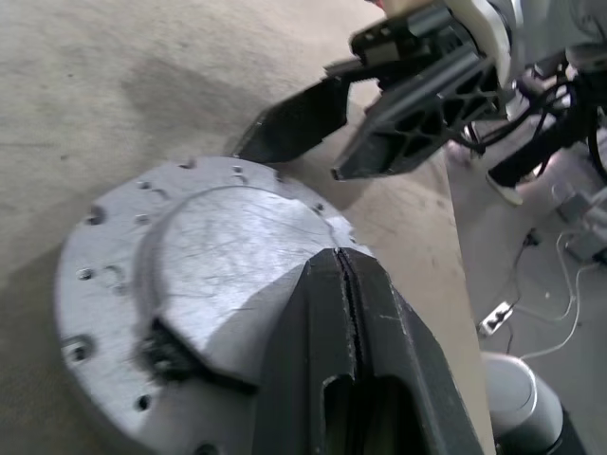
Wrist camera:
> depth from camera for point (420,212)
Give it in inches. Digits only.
8.8
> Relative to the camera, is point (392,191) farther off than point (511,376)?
No
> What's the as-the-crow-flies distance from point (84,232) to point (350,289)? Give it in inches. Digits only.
2.7
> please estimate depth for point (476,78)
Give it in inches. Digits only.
5.5
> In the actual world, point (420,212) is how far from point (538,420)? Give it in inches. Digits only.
9.0
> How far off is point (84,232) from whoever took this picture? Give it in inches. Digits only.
3.6
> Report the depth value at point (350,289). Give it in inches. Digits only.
3.1
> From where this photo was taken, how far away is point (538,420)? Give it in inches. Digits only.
12.2
